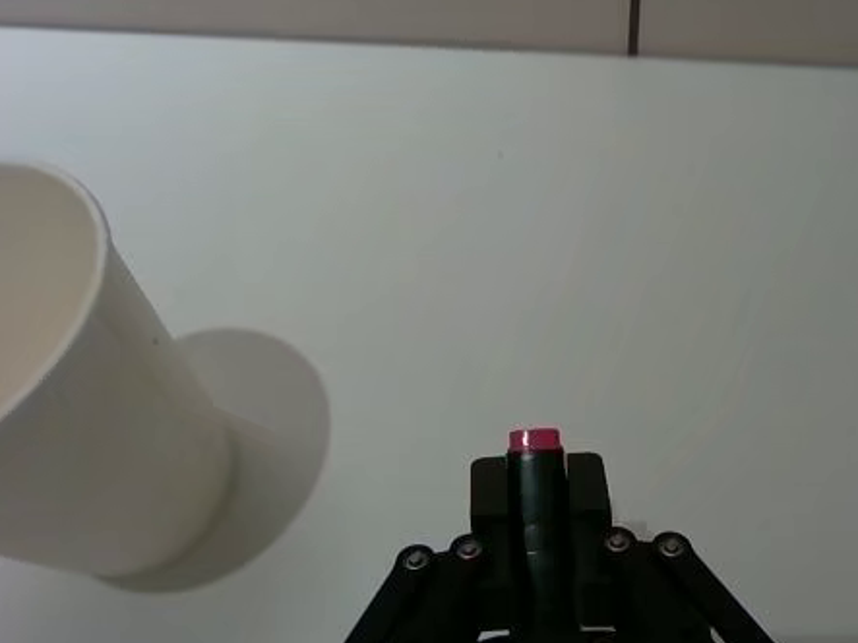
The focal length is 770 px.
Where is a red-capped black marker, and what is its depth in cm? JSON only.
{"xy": [537, 494], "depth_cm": 15.4}
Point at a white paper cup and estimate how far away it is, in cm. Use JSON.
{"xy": [68, 446], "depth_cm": 17.0}
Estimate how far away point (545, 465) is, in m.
0.158
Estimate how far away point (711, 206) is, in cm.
31.2
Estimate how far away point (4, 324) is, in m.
0.219
